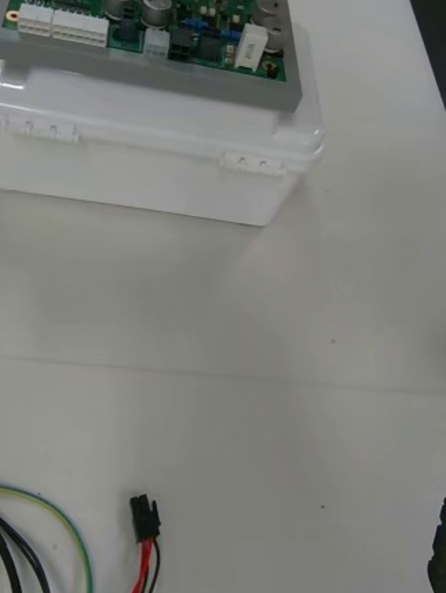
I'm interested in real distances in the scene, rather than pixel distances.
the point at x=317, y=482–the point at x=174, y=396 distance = 112 millimeters
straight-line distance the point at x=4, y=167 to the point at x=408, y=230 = 359 millimeters
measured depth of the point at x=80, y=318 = 382 millimeters
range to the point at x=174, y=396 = 372 millimeters
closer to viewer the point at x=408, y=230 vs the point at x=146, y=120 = the point at x=146, y=120
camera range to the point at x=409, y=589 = 352 millimeters
